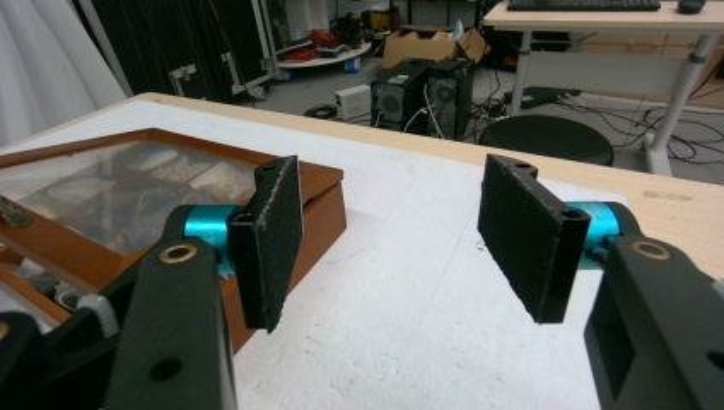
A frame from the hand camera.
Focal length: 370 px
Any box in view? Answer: yep
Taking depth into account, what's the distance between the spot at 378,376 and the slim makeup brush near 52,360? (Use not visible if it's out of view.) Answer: not visible
